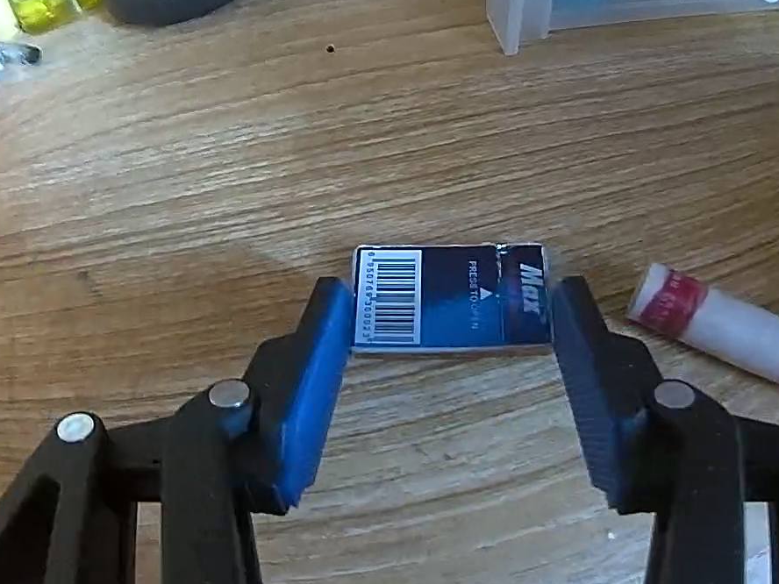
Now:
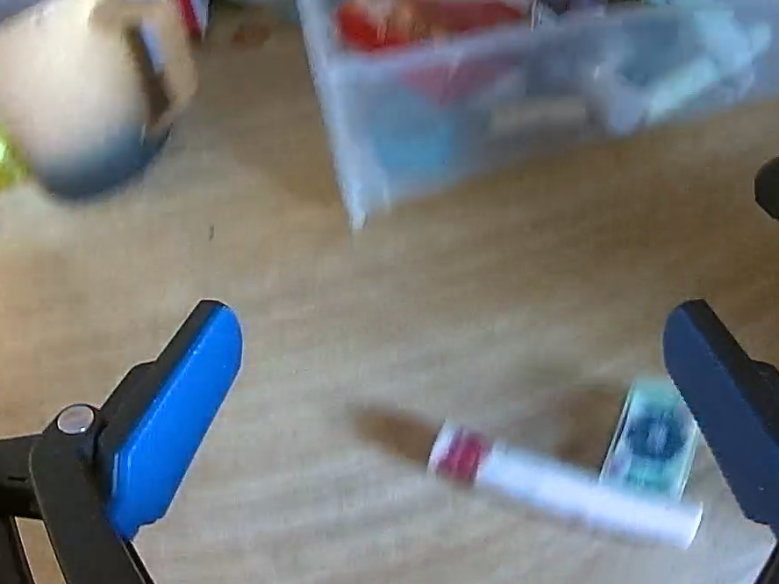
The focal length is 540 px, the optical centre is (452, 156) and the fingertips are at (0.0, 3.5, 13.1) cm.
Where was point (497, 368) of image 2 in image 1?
[687, 210]
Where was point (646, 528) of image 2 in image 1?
out of view
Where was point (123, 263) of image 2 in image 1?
[212, 84]
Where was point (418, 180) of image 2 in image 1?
[576, 11]
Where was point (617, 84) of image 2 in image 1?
out of view
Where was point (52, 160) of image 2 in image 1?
out of view
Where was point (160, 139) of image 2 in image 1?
out of view
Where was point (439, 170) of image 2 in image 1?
[598, 4]
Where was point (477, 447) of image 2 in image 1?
[692, 290]
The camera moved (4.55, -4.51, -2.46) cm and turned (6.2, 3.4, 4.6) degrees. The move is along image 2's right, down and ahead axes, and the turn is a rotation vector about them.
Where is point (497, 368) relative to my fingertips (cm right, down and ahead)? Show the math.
Match in image 1: (687, 210)
Lens distortion: significant, but it mostly cancels in the depth
Without the rotation = (687, 210) rotated by (-6.2, -3.4, -4.6) degrees = (659, 250)
Parallax in x = 659 - 497 = 162 px
Pixels from centre = 659 - 452 = 207 px
Depth = (focal length · move right - pixels from centre · move ahead) / parallax = (540 · 4.55 - 207 · (-2.46)) / 162 = (2457 - (-509.22)) / 162 = 2966.22 / 162 = 18.3 cm
Right of the camera ≈ 1.6 cm
Down from the camera ≈ 7.6 cm
From the fingertips = (right, down, depth) - fingertips = (1.6, 7.6, 18.3) - (0.0, 3.5, 13.1) = (1.6, 4.1, 5.2) cm
Between the fingers? no
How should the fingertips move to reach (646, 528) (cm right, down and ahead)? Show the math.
Match in image 1: out of view, so can't triangulate
Depth ≈ 12.0 cm
Right of the camera ≈ 5.6 cm
Down from the camera ≈ 10.6 cm
From the fingertips = (right, down, depth) - fingertips = (5.6, 10.6, 12.0) - (0.0, 3.5, 13.1) = (5.6, 7.1, -1.1) cm
Between the fingers? no
